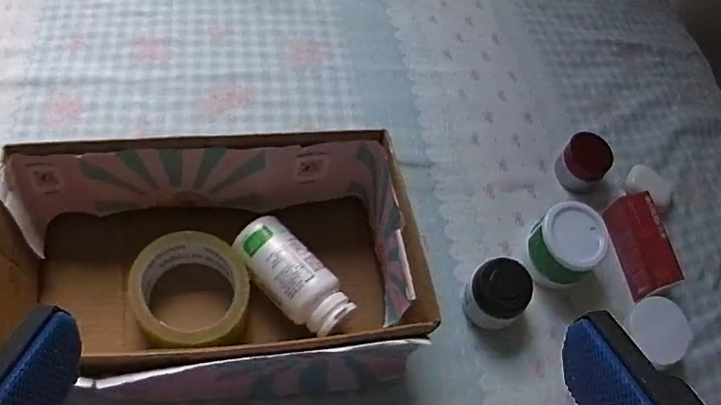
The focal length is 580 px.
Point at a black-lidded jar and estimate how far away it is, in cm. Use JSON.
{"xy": [498, 292], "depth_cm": 45.2}
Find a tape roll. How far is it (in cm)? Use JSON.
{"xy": [176, 249], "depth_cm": 45.6}
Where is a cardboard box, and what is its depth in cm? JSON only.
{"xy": [72, 216], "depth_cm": 48.3}
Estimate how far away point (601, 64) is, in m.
0.68
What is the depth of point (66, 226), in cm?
47.6
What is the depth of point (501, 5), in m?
0.72
